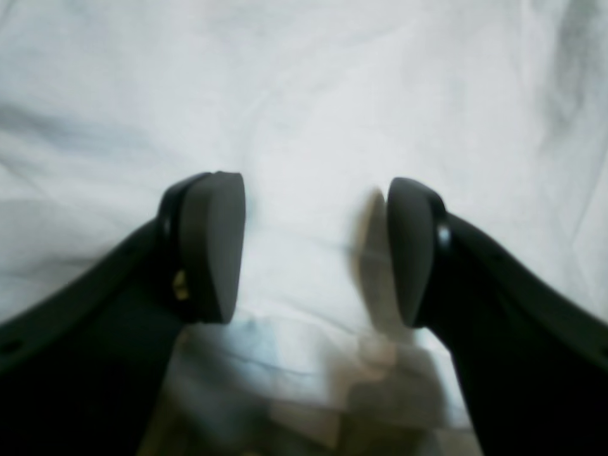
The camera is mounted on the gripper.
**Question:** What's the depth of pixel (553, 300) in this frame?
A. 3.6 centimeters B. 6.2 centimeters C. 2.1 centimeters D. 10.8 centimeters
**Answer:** B.

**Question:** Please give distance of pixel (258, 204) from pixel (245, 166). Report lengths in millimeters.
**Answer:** 16 millimeters.

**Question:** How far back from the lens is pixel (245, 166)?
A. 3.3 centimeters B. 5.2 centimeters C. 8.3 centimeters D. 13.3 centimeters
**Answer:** D.

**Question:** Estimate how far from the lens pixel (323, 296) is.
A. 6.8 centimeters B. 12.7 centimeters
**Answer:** B.

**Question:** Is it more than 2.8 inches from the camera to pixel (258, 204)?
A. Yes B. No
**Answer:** A.

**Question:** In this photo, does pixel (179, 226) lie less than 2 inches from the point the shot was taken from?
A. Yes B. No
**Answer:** B.

